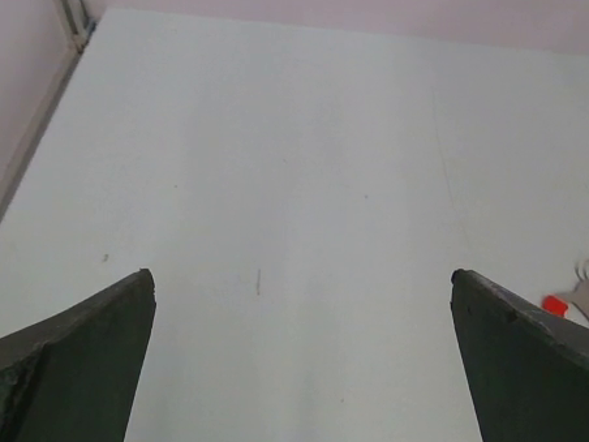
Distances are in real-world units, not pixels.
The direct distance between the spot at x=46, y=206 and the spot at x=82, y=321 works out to 43.2 cm.
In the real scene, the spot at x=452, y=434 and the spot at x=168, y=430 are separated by 21.6 cm, point to point.
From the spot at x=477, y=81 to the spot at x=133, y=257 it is 45.5 cm.
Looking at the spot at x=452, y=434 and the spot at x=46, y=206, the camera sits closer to the spot at x=452, y=434.
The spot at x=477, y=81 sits 62.4 cm from the camera.
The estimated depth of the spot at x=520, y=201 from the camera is 52.0 cm.
